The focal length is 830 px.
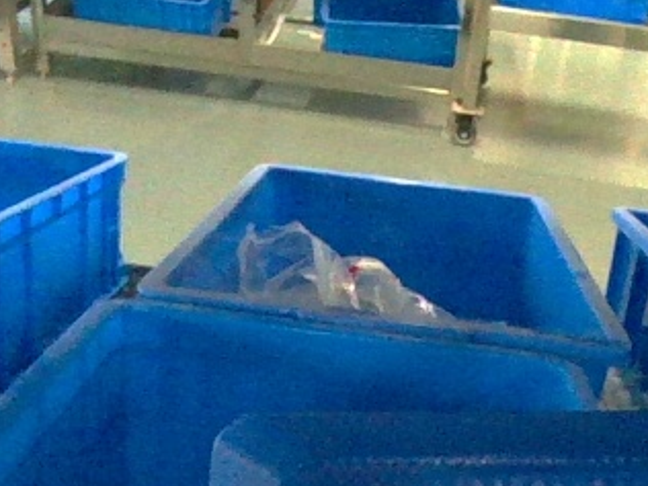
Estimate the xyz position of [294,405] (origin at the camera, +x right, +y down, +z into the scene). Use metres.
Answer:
(-0.020, 0.111, 0.560)

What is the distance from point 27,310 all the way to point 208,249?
19.7 cm

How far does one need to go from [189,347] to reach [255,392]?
5.4 centimetres

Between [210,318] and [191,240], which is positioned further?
[191,240]

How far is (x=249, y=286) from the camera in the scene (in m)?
0.807

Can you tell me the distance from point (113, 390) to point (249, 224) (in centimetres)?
37.2

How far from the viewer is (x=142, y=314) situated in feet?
1.832

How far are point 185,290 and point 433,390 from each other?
18.7cm

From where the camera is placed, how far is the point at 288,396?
56.5cm

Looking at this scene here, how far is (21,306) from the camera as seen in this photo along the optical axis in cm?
78.6

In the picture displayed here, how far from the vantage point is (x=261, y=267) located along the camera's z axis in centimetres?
82.6

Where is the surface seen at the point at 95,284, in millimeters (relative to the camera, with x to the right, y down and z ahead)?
(-258, 50, 968)

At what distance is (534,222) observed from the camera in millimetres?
957

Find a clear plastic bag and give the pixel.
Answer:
[314, 271]

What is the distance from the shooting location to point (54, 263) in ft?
2.798

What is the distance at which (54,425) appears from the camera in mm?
459
